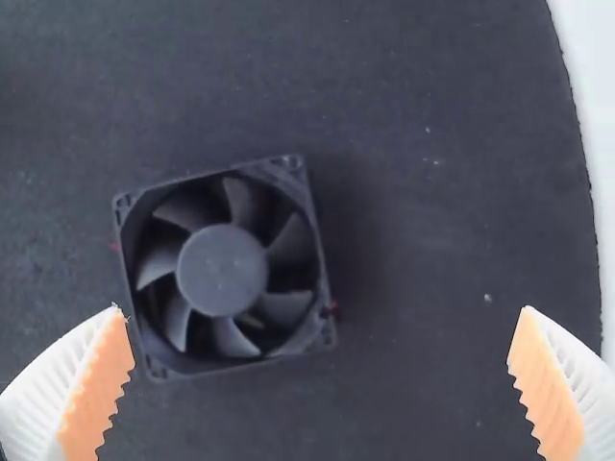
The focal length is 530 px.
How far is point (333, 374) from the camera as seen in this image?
0.908 feet

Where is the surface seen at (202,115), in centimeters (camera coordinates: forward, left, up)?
(27.1, 6.0, 6.8)

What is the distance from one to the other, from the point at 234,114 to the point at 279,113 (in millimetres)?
24

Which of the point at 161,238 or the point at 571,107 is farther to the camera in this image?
the point at 571,107

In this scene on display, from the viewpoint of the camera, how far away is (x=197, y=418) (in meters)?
0.274

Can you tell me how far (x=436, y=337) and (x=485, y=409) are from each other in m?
0.057

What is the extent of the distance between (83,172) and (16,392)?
0.658 ft

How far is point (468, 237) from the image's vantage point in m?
0.278

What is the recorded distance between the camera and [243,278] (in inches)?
9.37

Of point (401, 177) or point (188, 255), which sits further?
point (401, 177)

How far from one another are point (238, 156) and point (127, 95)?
7.5cm

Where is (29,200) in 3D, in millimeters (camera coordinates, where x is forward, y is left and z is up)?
(267, 167, 24)

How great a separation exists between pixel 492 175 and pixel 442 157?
31mm

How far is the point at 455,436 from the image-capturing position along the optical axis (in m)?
0.281

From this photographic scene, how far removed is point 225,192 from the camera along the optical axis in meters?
0.245

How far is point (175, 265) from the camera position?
24.0 cm

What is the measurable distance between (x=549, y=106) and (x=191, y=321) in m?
0.234

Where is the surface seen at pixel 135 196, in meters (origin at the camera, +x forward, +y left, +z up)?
(0.244, 0.087, 0.022)

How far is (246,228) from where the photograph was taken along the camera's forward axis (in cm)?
24.4

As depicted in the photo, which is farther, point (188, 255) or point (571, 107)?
point (571, 107)

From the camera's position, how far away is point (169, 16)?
0.269m
